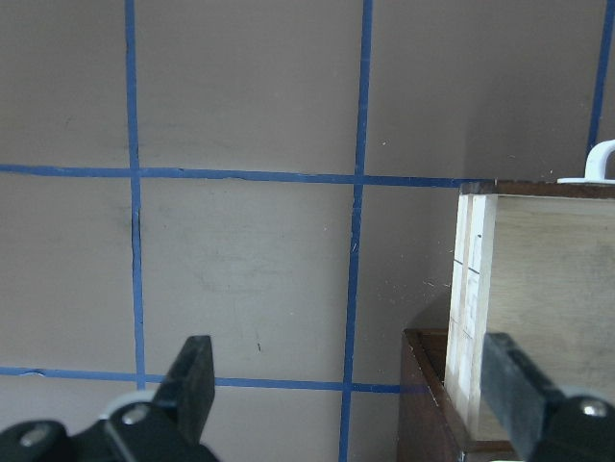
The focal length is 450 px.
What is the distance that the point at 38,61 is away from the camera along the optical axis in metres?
0.463

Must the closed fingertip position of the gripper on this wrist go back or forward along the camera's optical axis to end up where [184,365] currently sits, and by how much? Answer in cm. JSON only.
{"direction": "back", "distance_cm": 3.7}

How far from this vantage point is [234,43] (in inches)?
17.98

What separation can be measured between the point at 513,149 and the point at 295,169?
22.9 cm

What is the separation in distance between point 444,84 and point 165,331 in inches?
15.90

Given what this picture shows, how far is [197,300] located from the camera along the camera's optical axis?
50.3 cm

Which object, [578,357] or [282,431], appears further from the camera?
[282,431]

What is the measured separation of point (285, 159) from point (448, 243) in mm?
197

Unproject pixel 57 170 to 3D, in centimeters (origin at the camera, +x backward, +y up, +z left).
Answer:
(-48.2, 6.3, 27.7)

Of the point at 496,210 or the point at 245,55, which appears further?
the point at 245,55

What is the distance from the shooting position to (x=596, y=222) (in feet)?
1.190

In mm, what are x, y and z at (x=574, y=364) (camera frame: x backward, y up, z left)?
(-372, -112, -215)

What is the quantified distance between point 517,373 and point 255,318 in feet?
1.343

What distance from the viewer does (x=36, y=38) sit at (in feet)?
1.507

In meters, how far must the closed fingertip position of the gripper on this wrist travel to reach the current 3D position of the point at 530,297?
0.268

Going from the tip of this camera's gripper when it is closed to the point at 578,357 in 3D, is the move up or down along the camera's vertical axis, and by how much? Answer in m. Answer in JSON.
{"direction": "down", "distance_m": 0.067}

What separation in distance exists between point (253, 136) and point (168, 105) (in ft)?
0.306

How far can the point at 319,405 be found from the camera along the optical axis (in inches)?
20.49

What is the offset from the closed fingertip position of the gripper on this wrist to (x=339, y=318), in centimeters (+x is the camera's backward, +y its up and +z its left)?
(-34.3, -6.0, -1.6)

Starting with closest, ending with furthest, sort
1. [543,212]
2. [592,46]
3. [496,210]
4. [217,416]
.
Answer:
[496,210] → [543,212] → [592,46] → [217,416]

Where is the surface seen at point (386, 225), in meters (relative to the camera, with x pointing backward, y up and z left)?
(-0.484, 0.005, -0.077)

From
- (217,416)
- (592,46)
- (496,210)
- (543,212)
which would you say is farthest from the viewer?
(217,416)

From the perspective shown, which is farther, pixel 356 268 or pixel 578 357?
pixel 356 268

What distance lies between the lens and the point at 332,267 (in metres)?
0.493

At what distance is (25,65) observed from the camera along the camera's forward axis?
46.4cm

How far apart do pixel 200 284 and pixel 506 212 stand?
1.059ft

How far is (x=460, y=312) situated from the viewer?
14.07 inches
